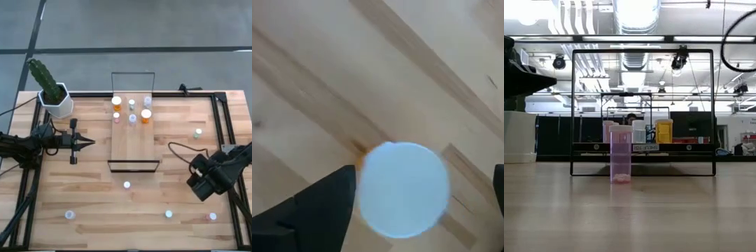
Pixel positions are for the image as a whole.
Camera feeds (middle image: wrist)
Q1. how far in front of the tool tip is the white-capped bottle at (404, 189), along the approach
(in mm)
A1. Still 19 millimetres.

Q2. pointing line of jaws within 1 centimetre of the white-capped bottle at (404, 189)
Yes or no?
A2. no

